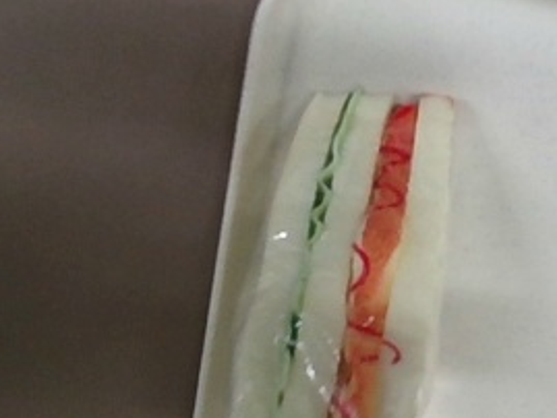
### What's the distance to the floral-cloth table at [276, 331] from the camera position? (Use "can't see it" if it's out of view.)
can't see it

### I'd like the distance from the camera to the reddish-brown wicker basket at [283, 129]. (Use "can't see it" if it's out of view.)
can't see it

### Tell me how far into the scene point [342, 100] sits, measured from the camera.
It's 26.0 cm away.

